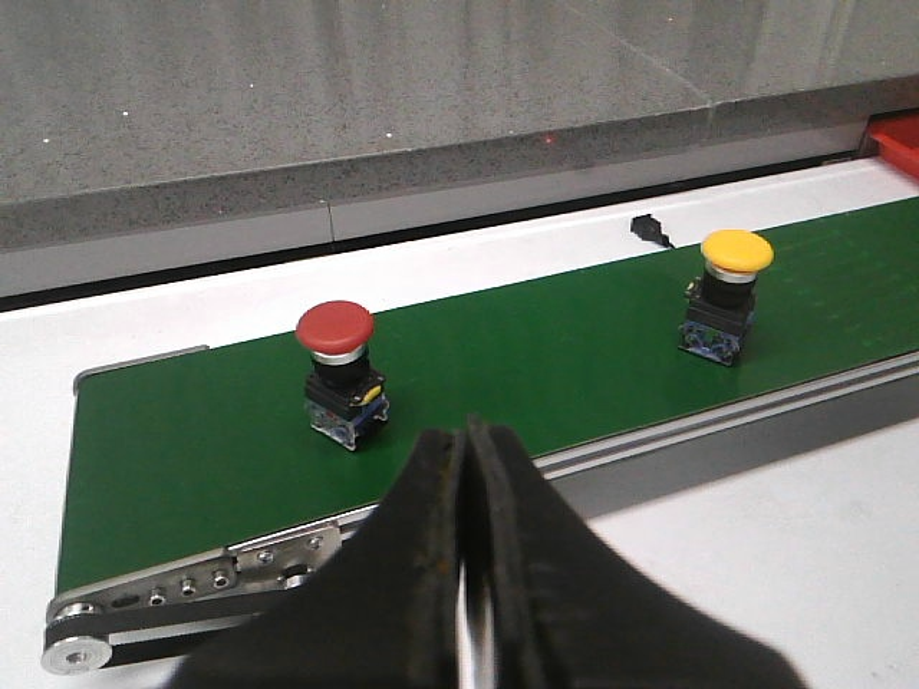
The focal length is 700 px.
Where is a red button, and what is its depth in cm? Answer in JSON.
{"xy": [333, 329], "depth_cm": 34.7}
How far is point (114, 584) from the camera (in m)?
0.324
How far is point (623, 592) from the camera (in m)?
0.070
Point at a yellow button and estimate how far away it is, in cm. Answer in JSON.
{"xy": [733, 250], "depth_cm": 39.7}
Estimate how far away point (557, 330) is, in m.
0.459
